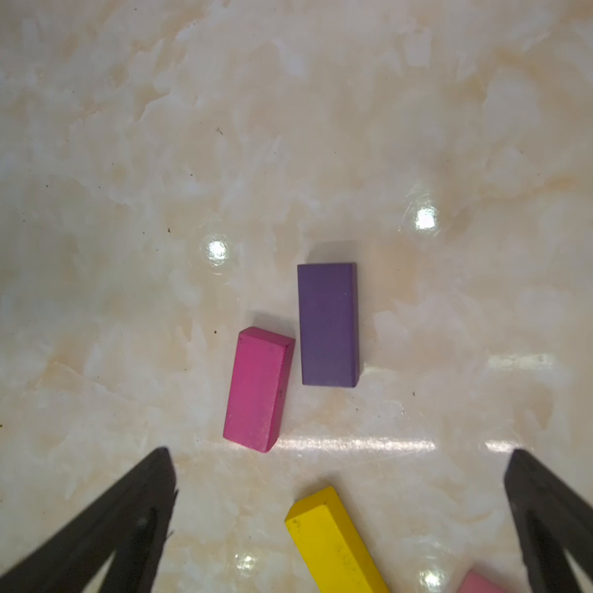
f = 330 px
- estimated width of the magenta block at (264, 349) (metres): 0.031
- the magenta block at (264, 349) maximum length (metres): 0.064
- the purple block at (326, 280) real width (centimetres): 3.0
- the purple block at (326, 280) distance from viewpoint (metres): 0.172
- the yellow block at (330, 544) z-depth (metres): 0.182
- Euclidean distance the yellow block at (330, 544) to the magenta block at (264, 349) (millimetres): 107
